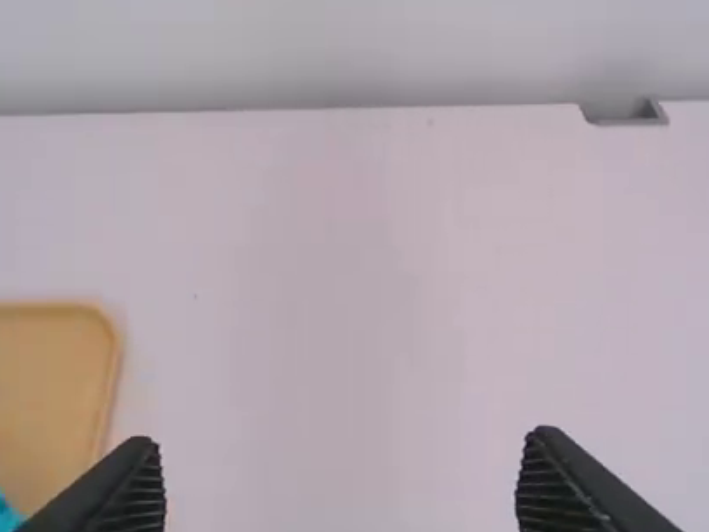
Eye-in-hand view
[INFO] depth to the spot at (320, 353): 38.2 cm
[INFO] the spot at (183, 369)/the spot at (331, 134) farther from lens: the spot at (331, 134)
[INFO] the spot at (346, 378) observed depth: 37.2 cm
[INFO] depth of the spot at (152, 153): 49.3 cm
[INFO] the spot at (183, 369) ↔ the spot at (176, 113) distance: 23.8 cm
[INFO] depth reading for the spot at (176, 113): 52.6 cm
